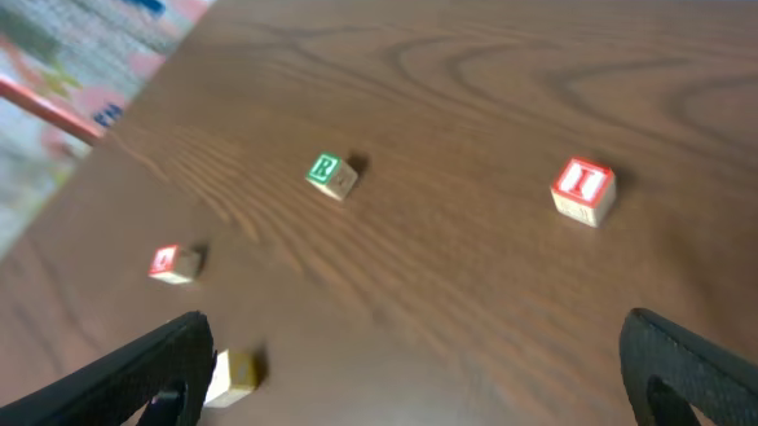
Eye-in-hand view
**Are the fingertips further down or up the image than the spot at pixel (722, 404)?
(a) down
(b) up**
b

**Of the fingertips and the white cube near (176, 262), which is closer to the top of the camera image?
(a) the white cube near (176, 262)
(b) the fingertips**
a

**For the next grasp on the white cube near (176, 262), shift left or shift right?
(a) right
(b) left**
b

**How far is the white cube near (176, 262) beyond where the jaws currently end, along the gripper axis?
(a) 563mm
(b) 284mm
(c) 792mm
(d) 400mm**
b

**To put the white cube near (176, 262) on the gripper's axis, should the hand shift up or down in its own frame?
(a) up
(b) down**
b

